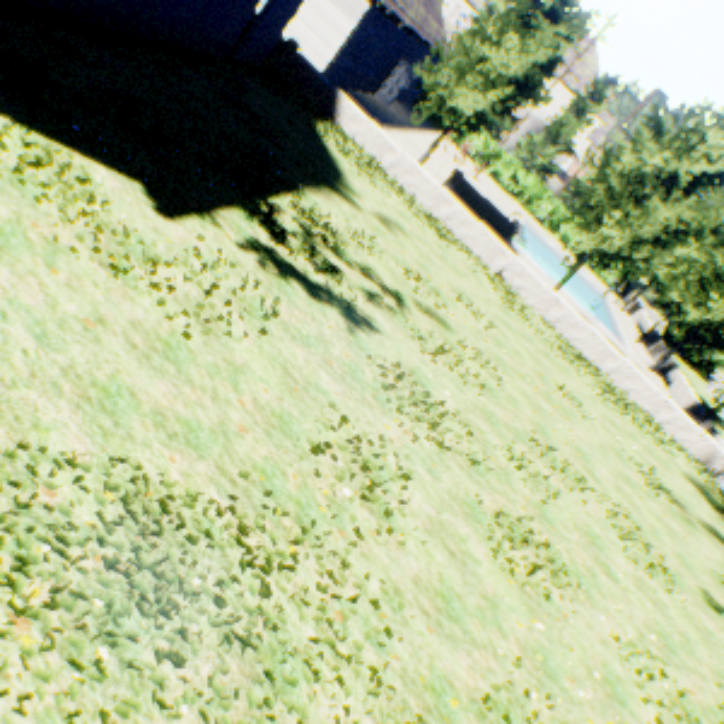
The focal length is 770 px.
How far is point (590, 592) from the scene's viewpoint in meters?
11.4

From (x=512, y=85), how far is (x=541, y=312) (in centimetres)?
725

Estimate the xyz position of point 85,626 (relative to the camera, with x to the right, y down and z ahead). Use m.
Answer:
(-1.77, 1.69, 4.59)

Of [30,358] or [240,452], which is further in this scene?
[240,452]

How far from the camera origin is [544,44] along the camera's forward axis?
25.9 m

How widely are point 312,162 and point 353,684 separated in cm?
1588

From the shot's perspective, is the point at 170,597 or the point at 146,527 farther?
the point at 146,527

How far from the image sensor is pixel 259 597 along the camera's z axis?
6.05 meters

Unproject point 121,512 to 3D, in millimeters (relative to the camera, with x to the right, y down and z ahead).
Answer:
(-1853, 1167, 5658)

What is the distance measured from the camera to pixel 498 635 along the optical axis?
8.42 m

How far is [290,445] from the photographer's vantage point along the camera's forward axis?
27.4 ft

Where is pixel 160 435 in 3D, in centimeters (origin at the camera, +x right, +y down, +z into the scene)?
(-183, 68, 677)

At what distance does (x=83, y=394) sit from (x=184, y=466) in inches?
42.5

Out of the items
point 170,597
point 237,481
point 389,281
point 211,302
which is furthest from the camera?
point 389,281

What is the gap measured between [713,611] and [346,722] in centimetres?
1187

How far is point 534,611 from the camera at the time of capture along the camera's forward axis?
9.54 metres

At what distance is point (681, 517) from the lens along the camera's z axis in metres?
19.4

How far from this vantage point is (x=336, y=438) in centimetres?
929

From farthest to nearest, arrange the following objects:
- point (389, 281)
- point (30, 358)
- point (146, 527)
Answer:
point (389, 281) → point (30, 358) → point (146, 527)

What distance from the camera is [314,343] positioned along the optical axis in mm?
11079

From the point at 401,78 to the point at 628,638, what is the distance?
3622 centimetres

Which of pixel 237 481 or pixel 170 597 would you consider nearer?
pixel 170 597

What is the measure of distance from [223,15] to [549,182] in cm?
6455
